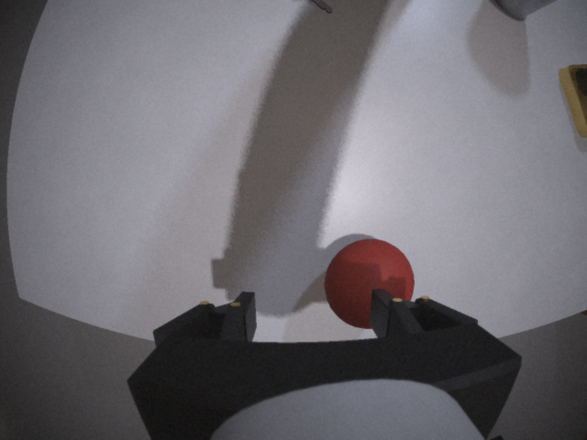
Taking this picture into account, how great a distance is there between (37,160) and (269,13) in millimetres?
334

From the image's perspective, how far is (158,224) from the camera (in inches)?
8.79

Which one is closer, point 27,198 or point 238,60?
point 238,60

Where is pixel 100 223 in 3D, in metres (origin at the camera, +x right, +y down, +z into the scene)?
(-0.201, 0.003, 0.227)

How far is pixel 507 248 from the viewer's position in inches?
8.26

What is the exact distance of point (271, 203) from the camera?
0.217 meters

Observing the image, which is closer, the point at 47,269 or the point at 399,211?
the point at 399,211

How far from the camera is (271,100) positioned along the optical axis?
0.684 feet

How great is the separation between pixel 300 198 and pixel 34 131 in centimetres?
37.0

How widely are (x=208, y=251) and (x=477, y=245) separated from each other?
0.821 ft

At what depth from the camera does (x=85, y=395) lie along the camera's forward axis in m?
1.325

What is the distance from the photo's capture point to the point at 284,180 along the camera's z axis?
0.214m

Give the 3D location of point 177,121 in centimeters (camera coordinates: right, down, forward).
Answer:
(-10.5, -8.9, 21.4)

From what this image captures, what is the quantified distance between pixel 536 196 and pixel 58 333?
2.410m

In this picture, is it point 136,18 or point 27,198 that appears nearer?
point 136,18

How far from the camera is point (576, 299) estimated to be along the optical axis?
20.9 cm

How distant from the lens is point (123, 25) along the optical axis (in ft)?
0.672
